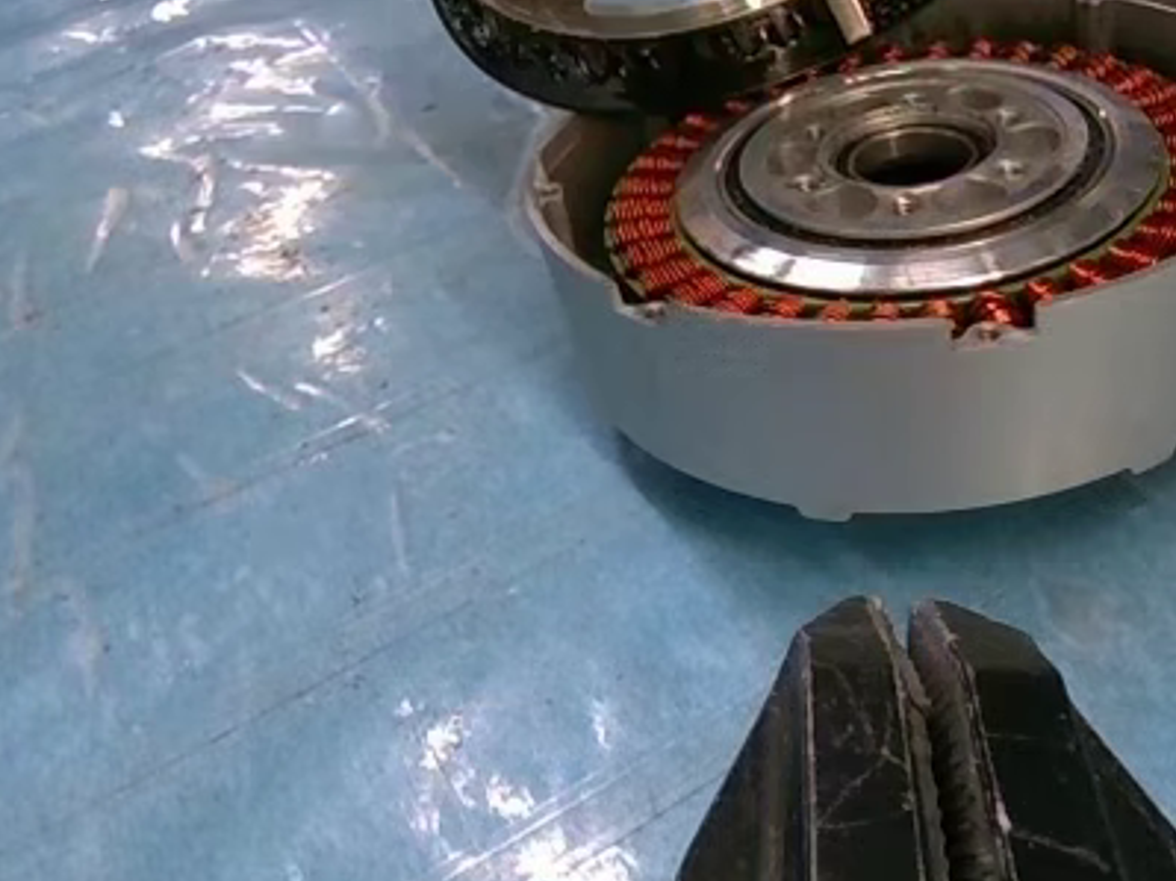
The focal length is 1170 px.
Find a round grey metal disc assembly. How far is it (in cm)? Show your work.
Position in the image: (1021, 195)
Opposite edges: (681, 187), (1164, 167)
Apparent span = sqrt((1164 - 681)**2 + (187 - 167)**2) = 483 px
Real span ~ 5.8 cm
Depth = focal length * real span / apparent span = 1170 * 5.8 / 483 = 14.0 cm
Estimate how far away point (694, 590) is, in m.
0.141
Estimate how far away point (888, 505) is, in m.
0.125
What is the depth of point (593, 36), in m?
0.152
